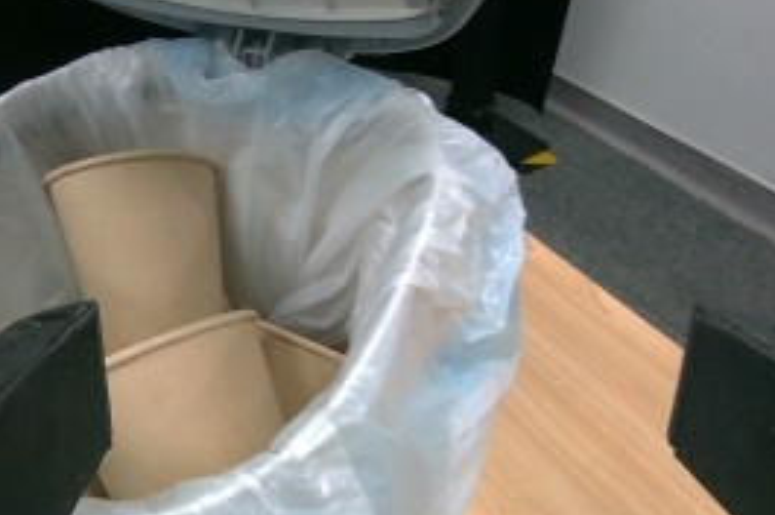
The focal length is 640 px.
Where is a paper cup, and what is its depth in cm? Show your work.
Pixel: (133, 200)
Opposite edges: (73, 265), (214, 216)
Span in the image = sqrt((214 - 73)^2 + (265 - 216)^2) = 149 px
Real span ≈ 6.2 cm
Distance from the camera = focal length * real span / span in the image = 640 * 6.2 / 149 = 26.6 cm
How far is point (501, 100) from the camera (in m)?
1.752
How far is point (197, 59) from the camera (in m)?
0.257
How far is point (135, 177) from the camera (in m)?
0.255
